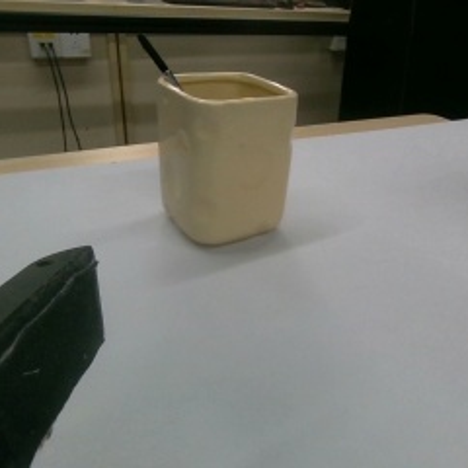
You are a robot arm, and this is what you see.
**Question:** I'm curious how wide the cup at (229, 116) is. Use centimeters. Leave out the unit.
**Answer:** 9.4

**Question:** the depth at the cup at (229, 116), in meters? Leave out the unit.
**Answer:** 0.262

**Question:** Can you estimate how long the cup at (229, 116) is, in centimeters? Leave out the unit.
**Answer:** 13.3

